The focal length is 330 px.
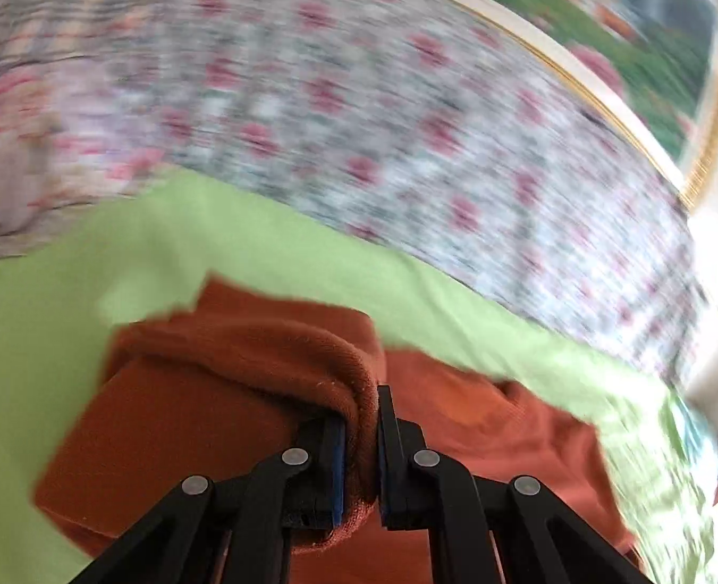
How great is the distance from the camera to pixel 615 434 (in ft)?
1.276

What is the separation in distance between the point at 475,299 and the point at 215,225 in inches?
14.36

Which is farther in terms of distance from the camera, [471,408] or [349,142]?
[349,142]

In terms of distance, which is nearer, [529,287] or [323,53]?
[323,53]

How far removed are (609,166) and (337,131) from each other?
17.69 inches

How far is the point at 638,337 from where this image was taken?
550 mm

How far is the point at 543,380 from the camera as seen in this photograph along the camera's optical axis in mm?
418

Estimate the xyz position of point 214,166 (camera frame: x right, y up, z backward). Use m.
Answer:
(-0.202, 0.178, -0.406)

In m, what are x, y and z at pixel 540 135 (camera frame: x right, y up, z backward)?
(0.253, 0.224, -0.374)

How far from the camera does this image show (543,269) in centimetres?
47.3

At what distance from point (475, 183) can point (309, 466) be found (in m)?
0.418

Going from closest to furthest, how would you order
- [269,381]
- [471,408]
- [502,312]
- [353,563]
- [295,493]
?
1. [295,493]
2. [269,381]
3. [353,563]
4. [471,408]
5. [502,312]

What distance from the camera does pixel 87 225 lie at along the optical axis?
26.9 centimetres

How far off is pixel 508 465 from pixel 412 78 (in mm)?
473

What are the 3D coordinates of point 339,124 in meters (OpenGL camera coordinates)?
(-0.024, 0.212, -0.378)

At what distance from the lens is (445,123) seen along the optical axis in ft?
1.239

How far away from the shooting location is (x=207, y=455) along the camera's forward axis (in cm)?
9.1

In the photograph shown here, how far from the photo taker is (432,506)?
6.0cm

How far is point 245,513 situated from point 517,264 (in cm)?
50.3

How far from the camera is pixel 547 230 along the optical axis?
44.1 centimetres

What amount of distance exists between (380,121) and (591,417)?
1.769 feet

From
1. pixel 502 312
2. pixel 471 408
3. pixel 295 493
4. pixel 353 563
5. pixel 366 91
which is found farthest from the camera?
pixel 502 312

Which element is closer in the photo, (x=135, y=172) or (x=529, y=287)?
(x=135, y=172)
